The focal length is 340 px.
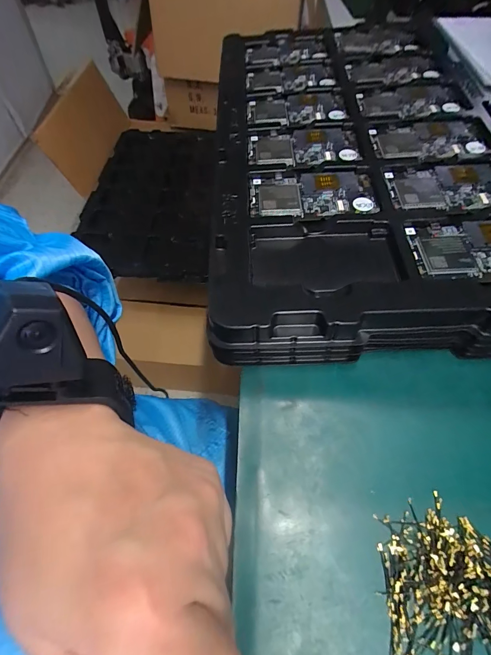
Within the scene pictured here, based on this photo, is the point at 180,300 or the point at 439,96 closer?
the point at 439,96

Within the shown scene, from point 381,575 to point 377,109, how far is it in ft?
1.597

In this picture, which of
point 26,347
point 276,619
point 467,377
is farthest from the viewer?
point 467,377

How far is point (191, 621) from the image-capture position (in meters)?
0.099

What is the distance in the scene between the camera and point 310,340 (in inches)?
10.50

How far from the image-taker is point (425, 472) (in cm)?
24.0

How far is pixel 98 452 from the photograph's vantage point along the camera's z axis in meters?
0.130

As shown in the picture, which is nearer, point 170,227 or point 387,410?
point 387,410

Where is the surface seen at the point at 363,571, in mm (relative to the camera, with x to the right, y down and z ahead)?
(76, 156, 213)

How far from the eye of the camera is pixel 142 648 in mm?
92

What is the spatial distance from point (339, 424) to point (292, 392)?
44mm

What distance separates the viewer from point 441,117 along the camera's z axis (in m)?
0.402

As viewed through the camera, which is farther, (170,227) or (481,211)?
(170,227)

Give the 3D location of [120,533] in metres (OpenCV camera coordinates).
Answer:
(-0.039, 0.064, 0.106)

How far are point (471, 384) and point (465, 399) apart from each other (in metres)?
0.015

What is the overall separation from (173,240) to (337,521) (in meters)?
0.664

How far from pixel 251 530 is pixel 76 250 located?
0.760 feet

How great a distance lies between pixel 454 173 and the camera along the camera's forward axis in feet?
1.129

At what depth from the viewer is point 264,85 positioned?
18.69 inches

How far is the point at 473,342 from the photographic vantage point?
10.89 inches

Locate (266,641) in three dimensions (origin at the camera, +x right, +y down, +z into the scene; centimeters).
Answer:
(1.2, 18.6, 20.0)

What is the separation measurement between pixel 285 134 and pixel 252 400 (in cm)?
32.4

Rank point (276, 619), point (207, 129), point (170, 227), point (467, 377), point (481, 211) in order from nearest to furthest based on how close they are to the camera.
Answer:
point (276, 619)
point (467, 377)
point (481, 211)
point (170, 227)
point (207, 129)
